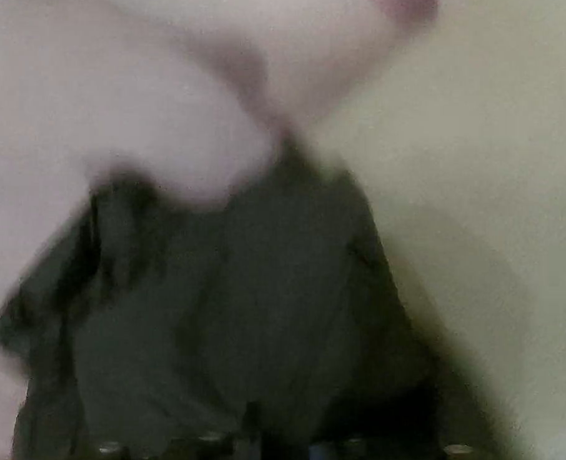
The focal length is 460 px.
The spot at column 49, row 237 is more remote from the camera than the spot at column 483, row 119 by 272mm.
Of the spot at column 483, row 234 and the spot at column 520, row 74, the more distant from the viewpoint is the spot at column 520, row 74.
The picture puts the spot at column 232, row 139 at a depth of 461mm.
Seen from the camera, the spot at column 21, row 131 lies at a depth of 412mm.
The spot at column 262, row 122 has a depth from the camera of 435mm.
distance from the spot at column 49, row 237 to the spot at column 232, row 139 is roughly 233mm
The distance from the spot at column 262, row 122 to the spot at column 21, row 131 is 242mm.
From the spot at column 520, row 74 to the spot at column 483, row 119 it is 34mm.
